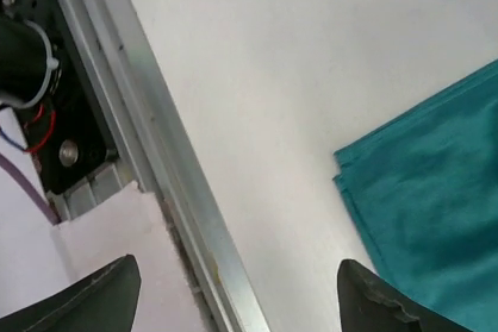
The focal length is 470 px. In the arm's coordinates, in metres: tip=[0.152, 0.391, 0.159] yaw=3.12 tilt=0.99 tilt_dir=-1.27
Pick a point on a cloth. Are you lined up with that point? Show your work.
Cloth: pixel (490, 199)
Where the gripper would land, going straight down: (346, 255)
Error right in the image ≈ 0.076 m
Error up in the image ≈ 0.031 m
Image right, in the arm's axes = (cos(yaw), sin(yaw)) = (cos(3.12), sin(3.12)) = (-1.000, 0.022)
Image up, in the arm's axes = (-sin(yaw), cos(yaw)) = (-0.022, -1.000)
Move = error right × image right + error up × image up = 0.076 × (-1.000, 0.022) + 0.031 × (-0.022, -1.000) = (-0.077, -0.029) m
New position = tip + move = (0.152, 0.391) + (-0.077, -0.029) = (0.075, 0.362) m
Distance to move = √((-0.077)² + (-0.029)²) = 0.082 m
Lined up (within 0.02 m)? 0.082 ≥ 0.02, so no
